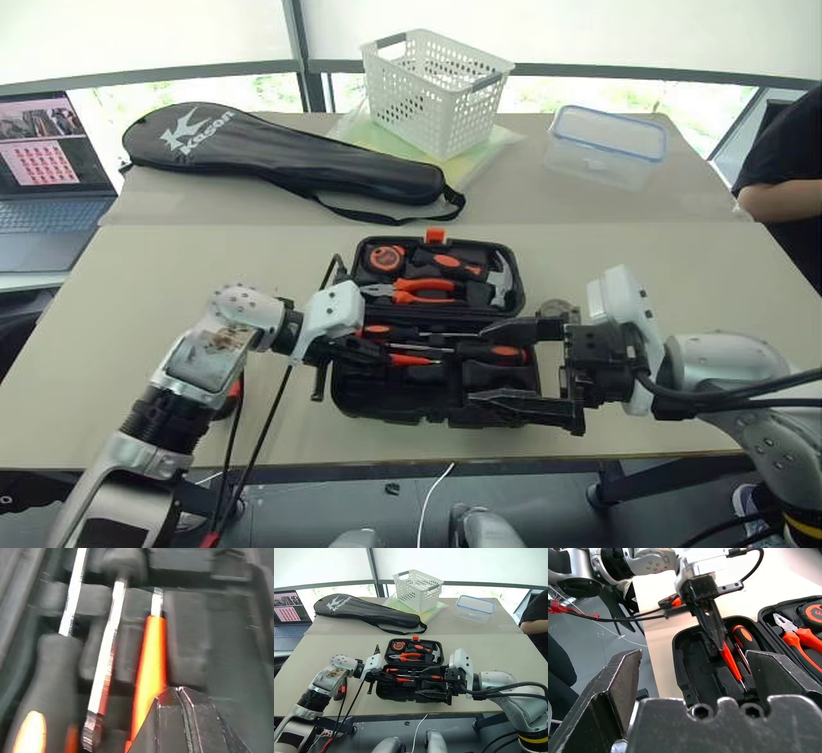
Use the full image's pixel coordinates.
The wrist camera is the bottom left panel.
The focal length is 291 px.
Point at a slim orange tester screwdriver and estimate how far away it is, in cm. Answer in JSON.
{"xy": [149, 670], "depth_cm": 11.8}
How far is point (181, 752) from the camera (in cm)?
6.2
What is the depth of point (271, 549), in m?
0.16
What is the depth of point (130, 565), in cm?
15.1
